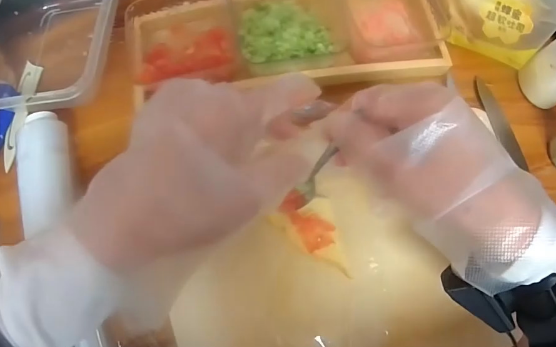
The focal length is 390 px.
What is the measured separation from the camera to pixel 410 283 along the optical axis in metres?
0.306

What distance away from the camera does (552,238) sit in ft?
0.564

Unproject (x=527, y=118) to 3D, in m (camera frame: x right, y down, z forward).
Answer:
(0.265, -0.071, 0.351)

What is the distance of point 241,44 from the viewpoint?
32.9 centimetres

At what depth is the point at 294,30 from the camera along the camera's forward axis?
325mm

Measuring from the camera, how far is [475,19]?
0.317m

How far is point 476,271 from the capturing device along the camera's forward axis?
18.7 centimetres

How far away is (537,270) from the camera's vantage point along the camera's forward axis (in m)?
0.176

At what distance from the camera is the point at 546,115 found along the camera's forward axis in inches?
13.79

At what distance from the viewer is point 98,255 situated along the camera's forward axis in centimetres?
15.0

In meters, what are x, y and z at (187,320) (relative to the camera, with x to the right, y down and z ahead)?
(-0.075, 0.116, 0.290)
